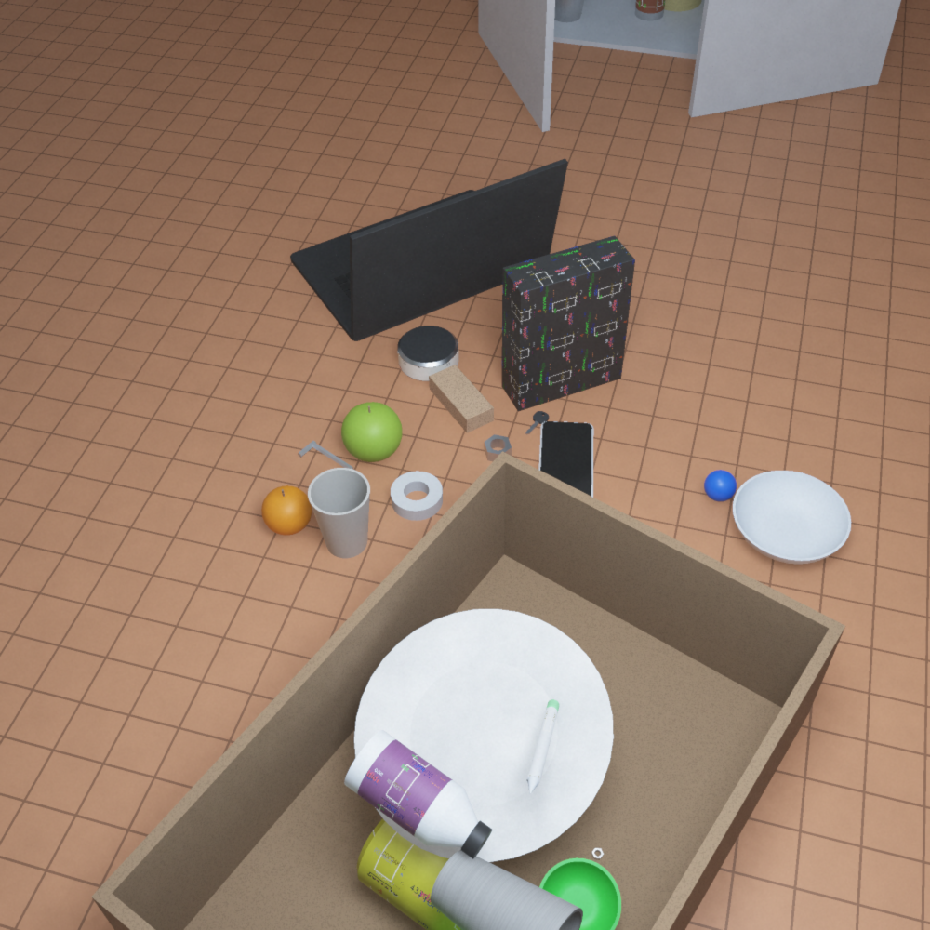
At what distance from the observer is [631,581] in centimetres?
123.7

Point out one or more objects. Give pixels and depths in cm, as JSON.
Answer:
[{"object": "box", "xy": [461, 398], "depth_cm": 150.4}, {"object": "key", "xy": [538, 420], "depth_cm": 150.7}]

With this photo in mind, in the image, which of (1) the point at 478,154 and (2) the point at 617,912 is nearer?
(2) the point at 617,912

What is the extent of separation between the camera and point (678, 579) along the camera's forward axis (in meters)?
1.183

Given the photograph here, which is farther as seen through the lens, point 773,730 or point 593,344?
point 593,344

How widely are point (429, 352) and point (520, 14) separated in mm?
740

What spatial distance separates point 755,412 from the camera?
151.5 cm

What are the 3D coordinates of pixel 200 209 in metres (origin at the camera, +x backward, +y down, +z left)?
(-1.840, -0.416, 0.431)

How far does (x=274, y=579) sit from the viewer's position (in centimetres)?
134.6

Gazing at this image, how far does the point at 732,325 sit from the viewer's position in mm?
1630

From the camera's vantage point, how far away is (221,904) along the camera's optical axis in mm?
1088

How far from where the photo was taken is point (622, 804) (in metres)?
1.148

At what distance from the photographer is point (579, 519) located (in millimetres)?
1220

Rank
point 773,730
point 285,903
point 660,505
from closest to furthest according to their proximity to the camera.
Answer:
point 773,730
point 285,903
point 660,505

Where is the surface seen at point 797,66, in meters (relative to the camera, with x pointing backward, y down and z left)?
(-1.976, -0.697, -0.582)

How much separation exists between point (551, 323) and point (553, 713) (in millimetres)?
544

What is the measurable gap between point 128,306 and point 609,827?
1039 mm

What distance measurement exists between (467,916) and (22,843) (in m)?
0.483
